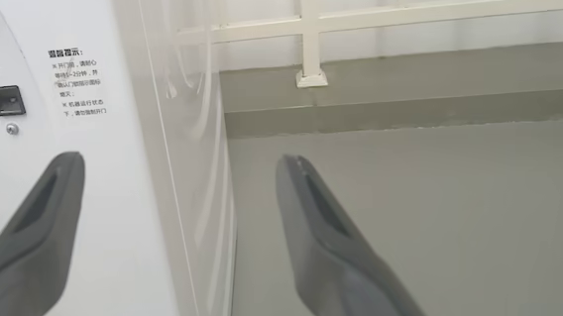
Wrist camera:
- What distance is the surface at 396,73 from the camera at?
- about 1.093 m
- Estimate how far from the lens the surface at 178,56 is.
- about 0.385 m
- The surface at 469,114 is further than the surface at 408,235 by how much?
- about 0.221 m
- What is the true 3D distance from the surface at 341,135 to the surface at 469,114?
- about 0.237 m
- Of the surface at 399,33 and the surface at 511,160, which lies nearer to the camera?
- the surface at 511,160
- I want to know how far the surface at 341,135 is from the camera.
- about 1.037 m
